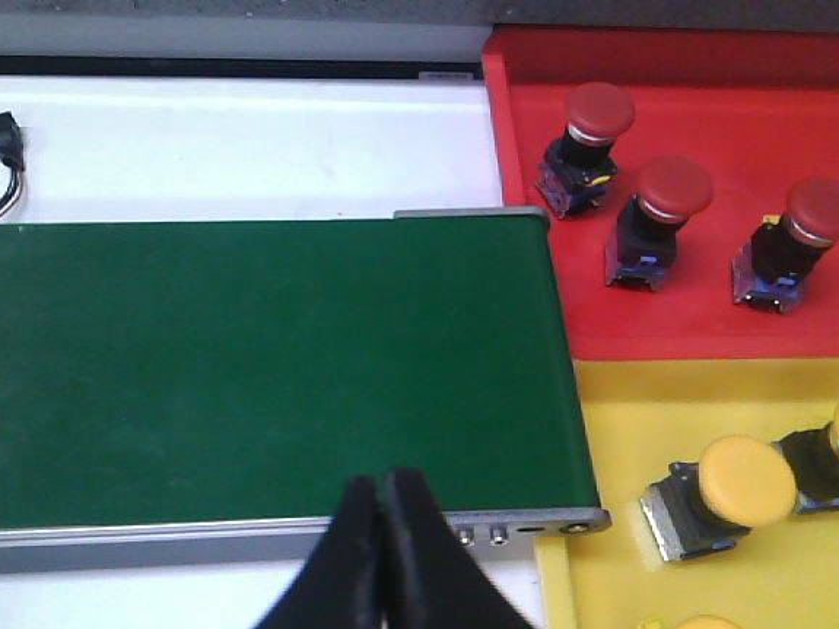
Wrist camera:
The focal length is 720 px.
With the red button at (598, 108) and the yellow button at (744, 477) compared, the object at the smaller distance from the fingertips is the yellow button.
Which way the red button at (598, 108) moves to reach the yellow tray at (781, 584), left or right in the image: right.
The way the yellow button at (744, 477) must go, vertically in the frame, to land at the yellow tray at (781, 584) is down.
